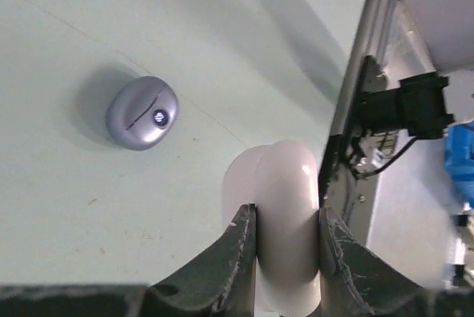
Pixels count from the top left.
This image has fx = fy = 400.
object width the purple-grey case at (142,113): 0.047 m
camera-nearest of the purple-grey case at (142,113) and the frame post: The purple-grey case
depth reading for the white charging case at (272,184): 0.141 m
